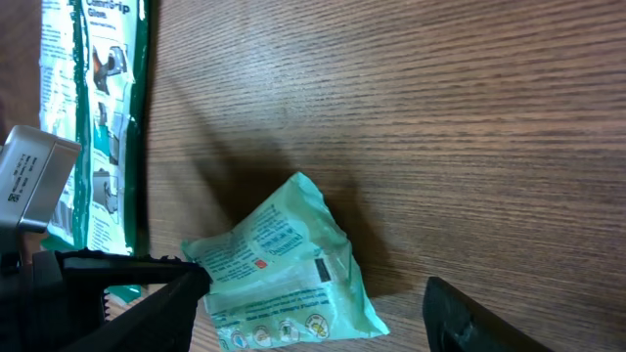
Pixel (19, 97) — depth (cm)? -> The distance between the lens and pixel (19, 97) is 33.2 cm.
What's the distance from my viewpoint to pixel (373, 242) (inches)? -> Pixel (373, 242) has a depth from the camera of 6.2 in.
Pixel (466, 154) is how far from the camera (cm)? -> Looking through the camera, pixel (466, 154) is about 13.0 cm away.
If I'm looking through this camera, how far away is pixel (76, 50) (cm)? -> Pixel (76, 50) has a depth from the camera of 24.1 cm.
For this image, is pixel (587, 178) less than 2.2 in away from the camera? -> no
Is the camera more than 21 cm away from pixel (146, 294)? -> yes
